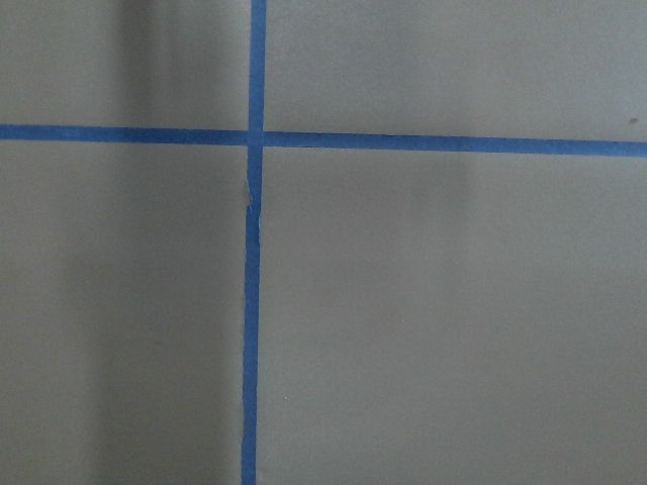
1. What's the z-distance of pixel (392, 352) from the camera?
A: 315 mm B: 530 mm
A
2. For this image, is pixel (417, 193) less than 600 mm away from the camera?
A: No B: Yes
B
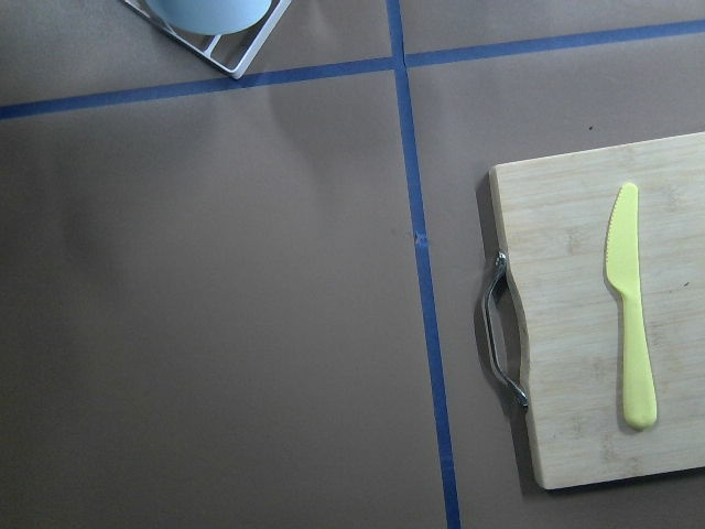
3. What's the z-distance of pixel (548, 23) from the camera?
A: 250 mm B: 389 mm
B
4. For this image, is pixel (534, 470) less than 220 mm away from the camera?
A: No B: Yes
A
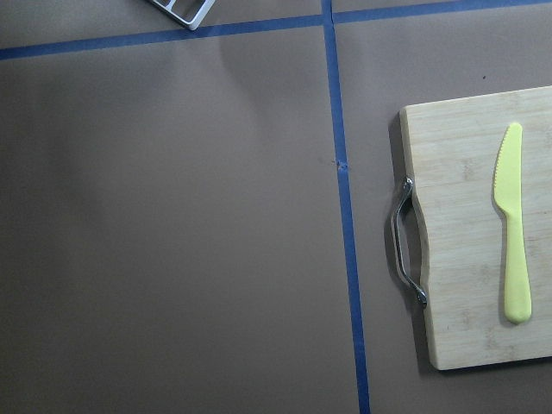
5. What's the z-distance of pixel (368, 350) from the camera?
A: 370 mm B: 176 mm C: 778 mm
A
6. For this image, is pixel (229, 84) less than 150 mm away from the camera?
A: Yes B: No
B
